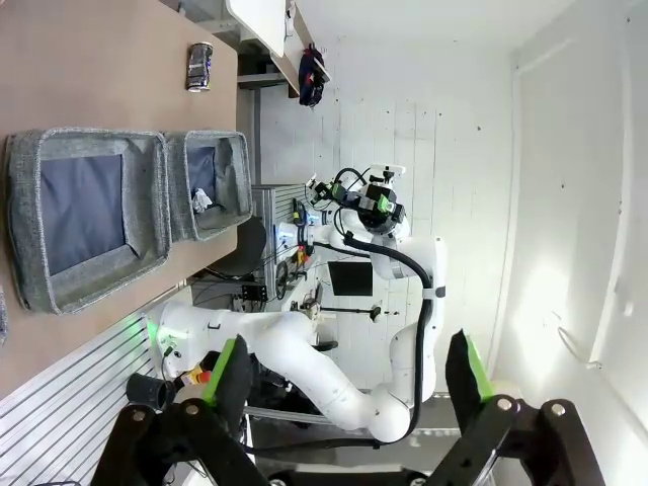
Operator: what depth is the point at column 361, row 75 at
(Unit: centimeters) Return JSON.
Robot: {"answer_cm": 342.8}
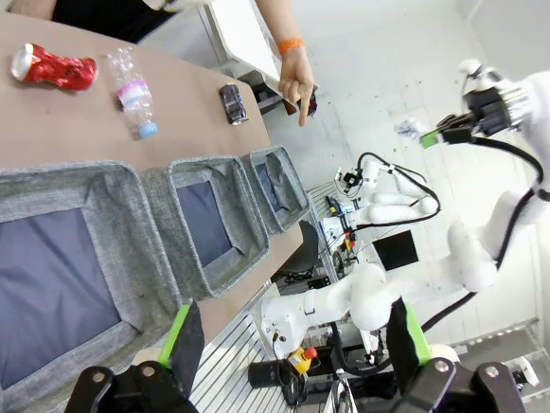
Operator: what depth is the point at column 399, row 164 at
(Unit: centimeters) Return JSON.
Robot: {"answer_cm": 359.3}
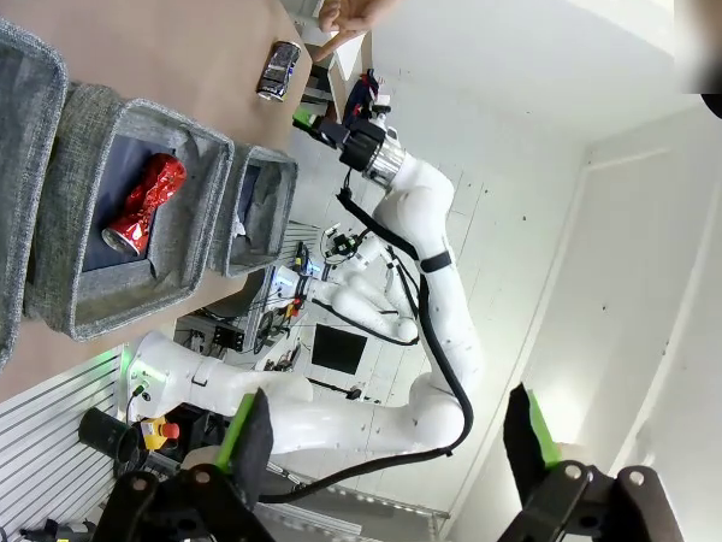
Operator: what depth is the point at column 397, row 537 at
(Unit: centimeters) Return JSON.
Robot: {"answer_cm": 365.7}
